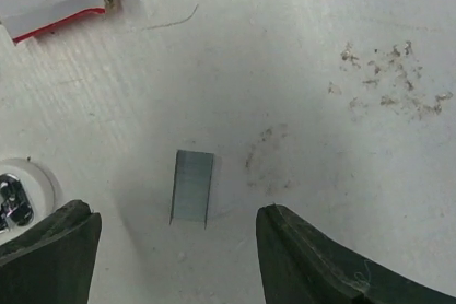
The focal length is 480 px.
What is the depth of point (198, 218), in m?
0.170
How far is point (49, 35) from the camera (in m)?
0.159
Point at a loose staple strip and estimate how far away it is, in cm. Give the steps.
Pixel: (193, 185)
Edges: (188, 221), (196, 151)
Apparent span = √((196 - 188)² + (221 - 151)²) = 70 px
Real span ≈ 2.6 cm
Distance = focal length × real span / apparent span = 480 × 2.6 / 70 = 17.8 cm
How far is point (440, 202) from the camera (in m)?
0.161
